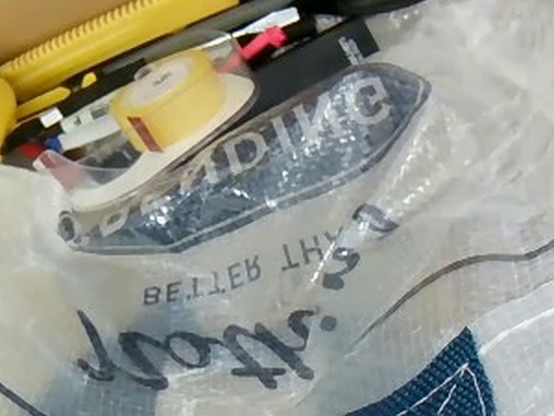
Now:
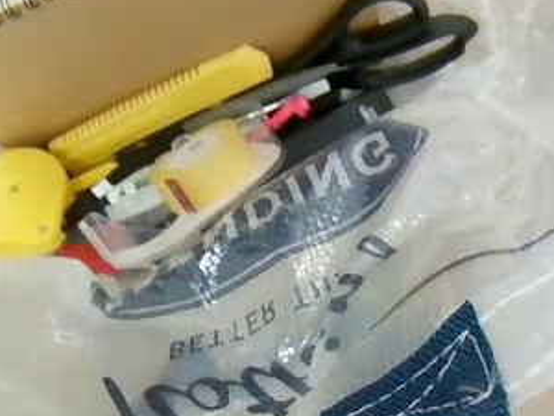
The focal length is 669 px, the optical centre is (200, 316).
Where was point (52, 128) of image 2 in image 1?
[1, 51]
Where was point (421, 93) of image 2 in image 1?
[409, 29]
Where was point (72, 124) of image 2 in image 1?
[23, 49]
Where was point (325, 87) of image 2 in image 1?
[295, 15]
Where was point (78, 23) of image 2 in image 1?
out of view
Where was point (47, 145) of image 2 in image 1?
out of view
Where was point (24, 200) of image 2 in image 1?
out of view
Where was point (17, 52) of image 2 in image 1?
out of view
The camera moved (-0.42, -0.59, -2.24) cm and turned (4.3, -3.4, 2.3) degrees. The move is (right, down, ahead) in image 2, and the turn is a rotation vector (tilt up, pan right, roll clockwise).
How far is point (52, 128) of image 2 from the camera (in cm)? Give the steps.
Match in image 1: (1, 51)
Lens distortion: too large to triangulate
Estimated depth ≈ 33.2 cm
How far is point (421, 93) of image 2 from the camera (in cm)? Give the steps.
Match in image 1: (409, 29)
Lens distortion: too large to triangulate
Estimated depth ≈ 32.1 cm
